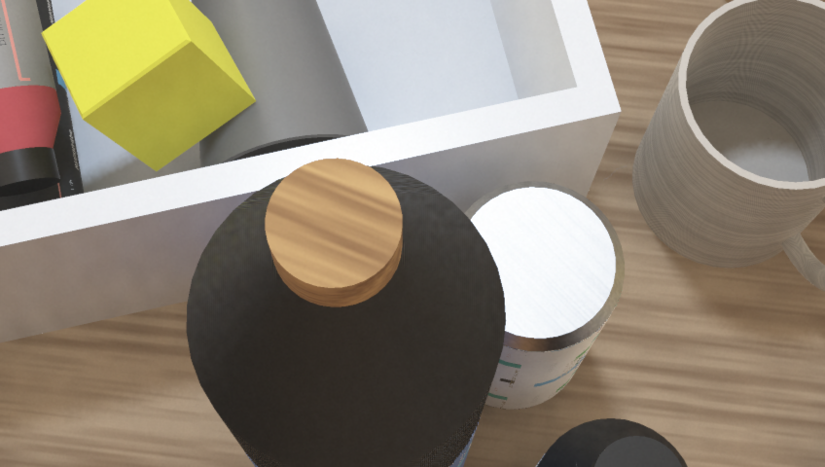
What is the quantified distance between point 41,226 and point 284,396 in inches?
7.62

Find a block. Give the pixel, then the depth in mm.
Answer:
(148,74), 501 mm

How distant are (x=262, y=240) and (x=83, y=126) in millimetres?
331

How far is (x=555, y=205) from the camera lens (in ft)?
1.602

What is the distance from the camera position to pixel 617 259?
19.01 inches

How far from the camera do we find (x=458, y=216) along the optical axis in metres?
0.363

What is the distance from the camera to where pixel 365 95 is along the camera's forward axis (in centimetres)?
63.1

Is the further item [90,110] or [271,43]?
[271,43]

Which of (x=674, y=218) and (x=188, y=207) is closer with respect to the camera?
(x=188, y=207)

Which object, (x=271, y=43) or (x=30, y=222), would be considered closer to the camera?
(x=30, y=222)

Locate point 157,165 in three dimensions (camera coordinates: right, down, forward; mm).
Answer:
(-107, -28, 549)

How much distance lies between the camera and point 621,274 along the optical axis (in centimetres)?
48.3

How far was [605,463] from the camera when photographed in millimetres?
421

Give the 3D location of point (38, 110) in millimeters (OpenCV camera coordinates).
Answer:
(-151, -50, 530)

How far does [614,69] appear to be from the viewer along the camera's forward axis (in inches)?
25.20

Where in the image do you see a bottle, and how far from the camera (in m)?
(347, 321), 0.305 m

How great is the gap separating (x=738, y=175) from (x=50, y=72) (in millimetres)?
283

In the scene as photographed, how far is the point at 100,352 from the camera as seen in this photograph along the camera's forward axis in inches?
23.34

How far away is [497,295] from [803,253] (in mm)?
269
